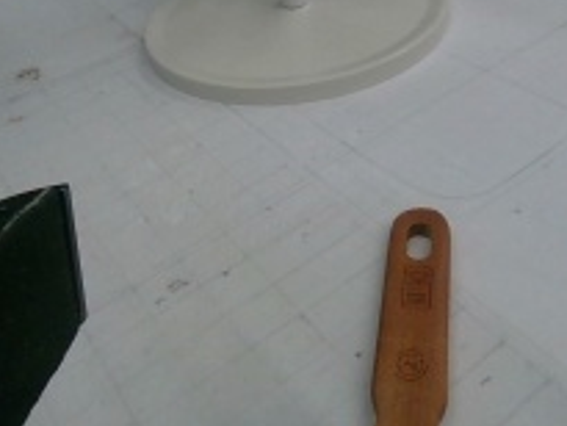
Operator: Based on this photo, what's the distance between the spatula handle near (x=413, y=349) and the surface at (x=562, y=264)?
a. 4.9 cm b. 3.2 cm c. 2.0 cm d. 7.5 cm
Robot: d.
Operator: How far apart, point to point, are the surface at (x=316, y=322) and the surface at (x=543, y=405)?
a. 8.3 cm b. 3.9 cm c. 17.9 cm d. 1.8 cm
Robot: a.
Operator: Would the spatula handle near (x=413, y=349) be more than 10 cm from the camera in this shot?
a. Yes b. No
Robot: a.
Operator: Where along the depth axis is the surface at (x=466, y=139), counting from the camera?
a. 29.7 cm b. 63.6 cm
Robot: a.
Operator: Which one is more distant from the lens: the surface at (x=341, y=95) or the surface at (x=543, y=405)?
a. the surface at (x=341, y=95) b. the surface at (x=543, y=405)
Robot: a.
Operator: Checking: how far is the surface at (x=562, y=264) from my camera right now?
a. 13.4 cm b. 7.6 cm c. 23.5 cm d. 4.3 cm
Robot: c.
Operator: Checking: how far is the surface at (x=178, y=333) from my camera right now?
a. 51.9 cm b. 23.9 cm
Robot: b.
